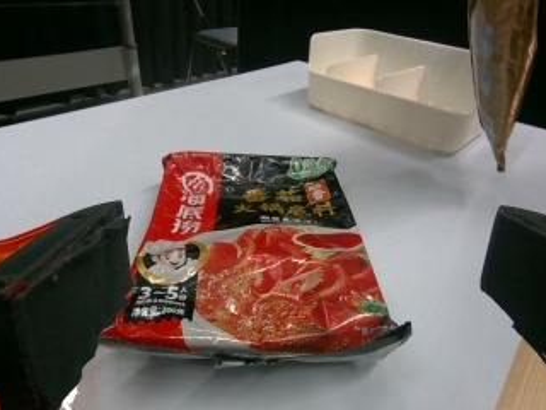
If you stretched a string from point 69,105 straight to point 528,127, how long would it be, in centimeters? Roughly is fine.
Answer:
217 centimeters
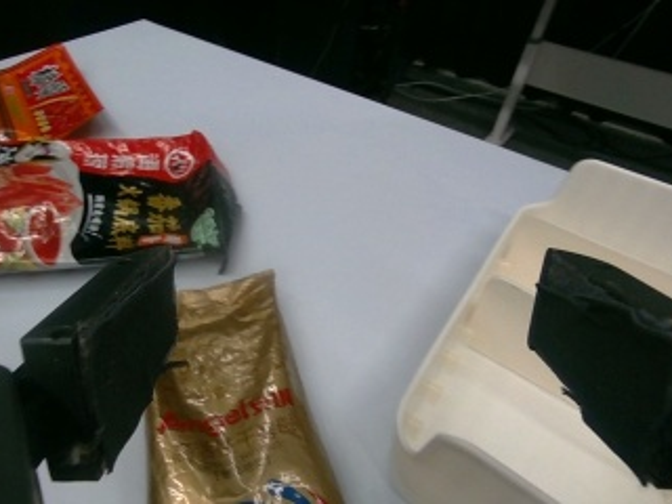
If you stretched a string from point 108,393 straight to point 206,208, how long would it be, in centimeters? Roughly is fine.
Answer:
27 centimeters
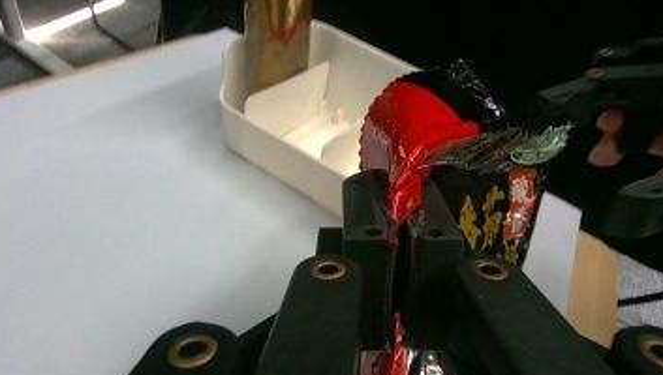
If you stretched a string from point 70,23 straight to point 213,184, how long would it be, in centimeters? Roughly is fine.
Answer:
177 centimeters
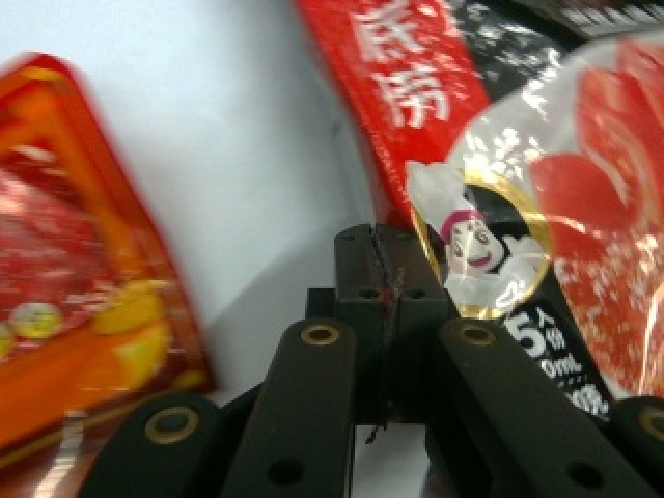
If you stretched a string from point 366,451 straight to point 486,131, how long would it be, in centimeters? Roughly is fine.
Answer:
8 centimeters
